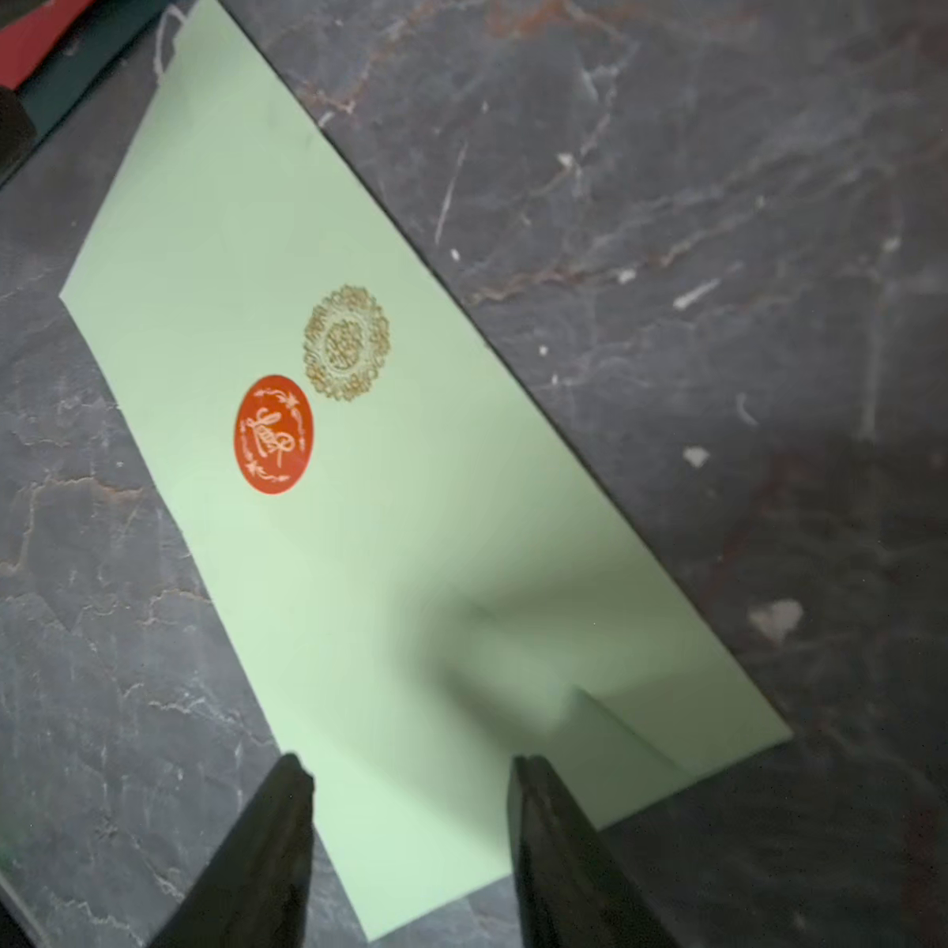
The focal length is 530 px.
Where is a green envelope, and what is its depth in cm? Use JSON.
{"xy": [425, 558], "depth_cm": 12.0}
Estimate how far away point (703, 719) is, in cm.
9.1
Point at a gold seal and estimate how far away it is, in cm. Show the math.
Location: (347, 344)
Edges: (320, 393), (370, 293)
Size in pixels = sqrt((370 - 320)^2 + (393 - 293)^2) = 112 px
True size ≈ 2.6 cm
Depth = focal length * true size / size in pixels = 530 * 2.6 / 112 = 12.3 cm
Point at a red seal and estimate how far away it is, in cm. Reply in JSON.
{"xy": [273, 435], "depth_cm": 14.6}
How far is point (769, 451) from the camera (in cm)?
8.6
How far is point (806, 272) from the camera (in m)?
0.08
